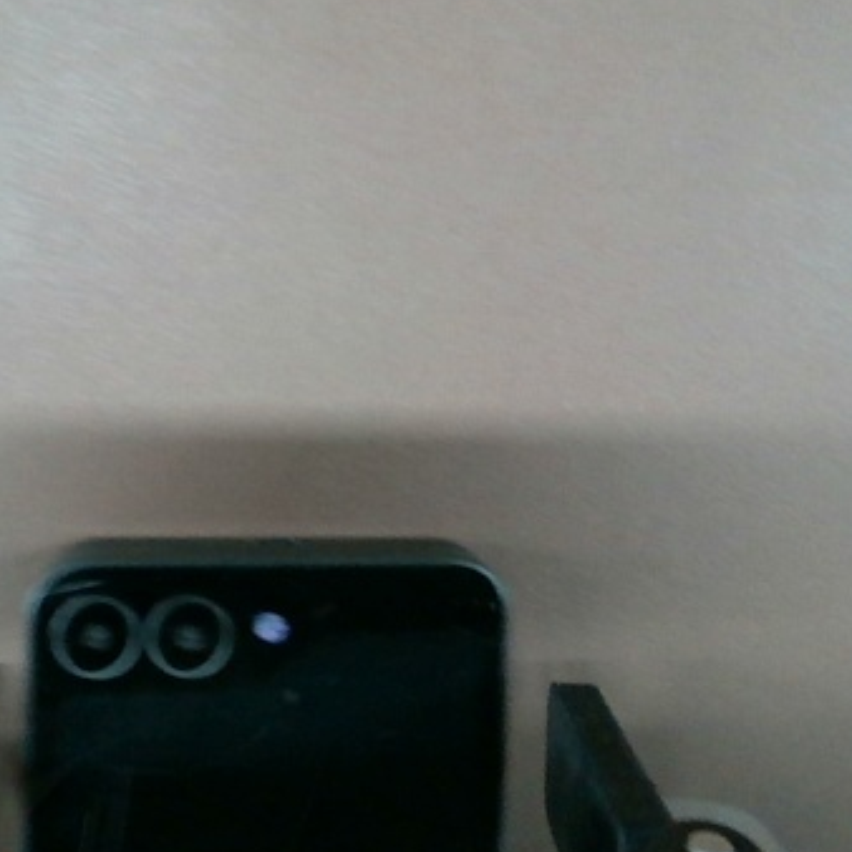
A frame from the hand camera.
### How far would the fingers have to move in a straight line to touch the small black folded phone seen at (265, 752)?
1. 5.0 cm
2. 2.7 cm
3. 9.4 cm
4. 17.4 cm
2

